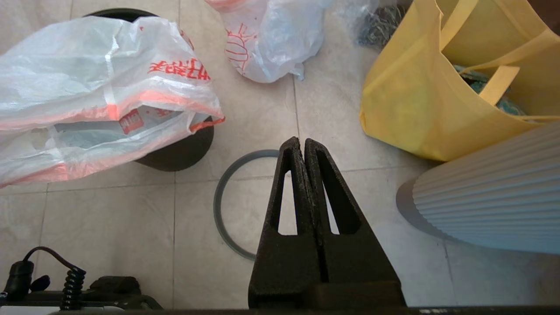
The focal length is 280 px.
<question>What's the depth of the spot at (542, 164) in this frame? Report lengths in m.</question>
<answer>0.299</answer>
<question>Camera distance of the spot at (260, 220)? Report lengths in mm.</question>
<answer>642</answer>
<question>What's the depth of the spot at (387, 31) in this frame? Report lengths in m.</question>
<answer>0.690</answer>
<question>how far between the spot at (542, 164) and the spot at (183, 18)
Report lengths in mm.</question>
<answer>819</answer>
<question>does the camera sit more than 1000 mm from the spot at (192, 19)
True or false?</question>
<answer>false</answer>
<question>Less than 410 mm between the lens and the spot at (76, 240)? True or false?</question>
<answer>false</answer>
